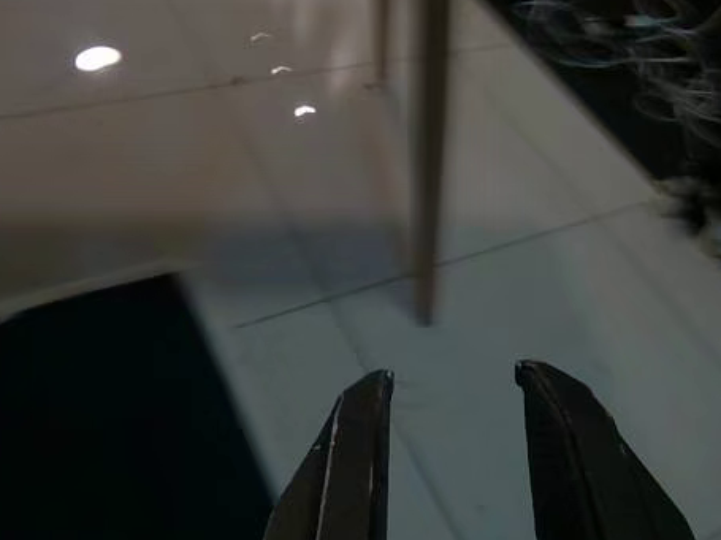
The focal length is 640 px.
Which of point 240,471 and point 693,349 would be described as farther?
point 693,349

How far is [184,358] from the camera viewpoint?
0.877 metres

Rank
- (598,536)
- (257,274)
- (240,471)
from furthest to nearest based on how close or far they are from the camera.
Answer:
(257,274)
(240,471)
(598,536)

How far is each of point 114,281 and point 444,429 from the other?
0.505 meters

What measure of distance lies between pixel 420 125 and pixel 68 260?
541 millimetres

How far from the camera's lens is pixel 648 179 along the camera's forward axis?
1.242 m

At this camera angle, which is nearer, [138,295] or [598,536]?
[598,536]

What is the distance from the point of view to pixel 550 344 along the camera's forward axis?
96.9 centimetres

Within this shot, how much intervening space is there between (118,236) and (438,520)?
0.611 metres

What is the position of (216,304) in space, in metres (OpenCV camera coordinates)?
(-0.203, 0.050, 0.932)

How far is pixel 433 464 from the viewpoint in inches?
32.84

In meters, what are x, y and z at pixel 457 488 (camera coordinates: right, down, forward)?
(0.126, 0.284, 0.819)

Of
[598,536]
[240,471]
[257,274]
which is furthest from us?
[257,274]

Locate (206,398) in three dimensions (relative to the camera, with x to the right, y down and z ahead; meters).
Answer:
(-0.198, 0.167, 0.848)

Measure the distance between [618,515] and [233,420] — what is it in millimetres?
807

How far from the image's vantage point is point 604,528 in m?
0.068

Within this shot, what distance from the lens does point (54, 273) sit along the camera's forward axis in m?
0.931

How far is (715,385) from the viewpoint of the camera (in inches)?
37.92

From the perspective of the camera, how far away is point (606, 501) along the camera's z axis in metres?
0.071

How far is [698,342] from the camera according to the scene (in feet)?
3.311

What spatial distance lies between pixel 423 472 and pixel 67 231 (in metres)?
0.618

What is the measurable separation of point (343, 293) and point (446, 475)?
0.307m
